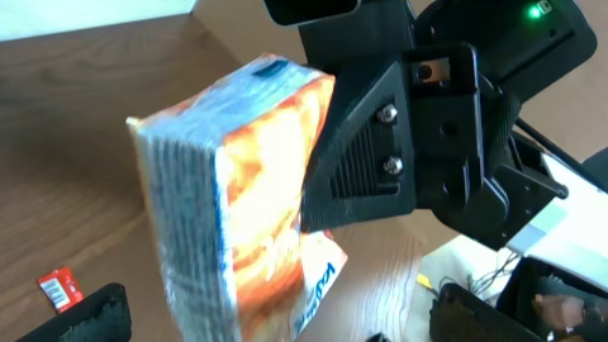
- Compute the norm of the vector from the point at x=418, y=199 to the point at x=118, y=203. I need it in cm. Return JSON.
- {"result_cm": 47.8}
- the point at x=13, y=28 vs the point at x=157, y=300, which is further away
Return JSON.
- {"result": "point at x=13, y=28"}
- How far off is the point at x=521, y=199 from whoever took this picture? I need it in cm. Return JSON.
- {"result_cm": 24.7}
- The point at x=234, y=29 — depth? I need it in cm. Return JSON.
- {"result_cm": 95.1}
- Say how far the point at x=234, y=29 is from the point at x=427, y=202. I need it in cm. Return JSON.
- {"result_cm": 87.2}
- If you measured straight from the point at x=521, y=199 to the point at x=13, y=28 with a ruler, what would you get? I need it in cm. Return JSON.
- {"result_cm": 69.2}
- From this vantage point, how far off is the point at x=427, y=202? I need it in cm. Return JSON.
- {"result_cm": 18.0}
